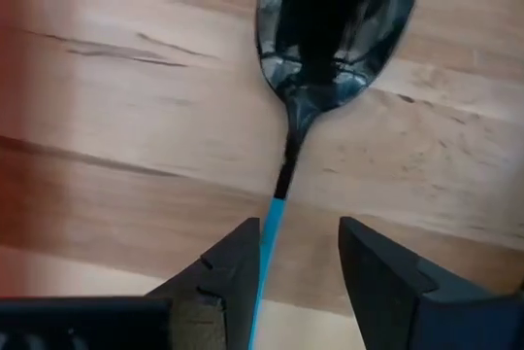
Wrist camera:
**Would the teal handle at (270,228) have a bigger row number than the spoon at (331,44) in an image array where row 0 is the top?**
yes

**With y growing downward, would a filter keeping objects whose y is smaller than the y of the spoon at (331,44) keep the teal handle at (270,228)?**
no

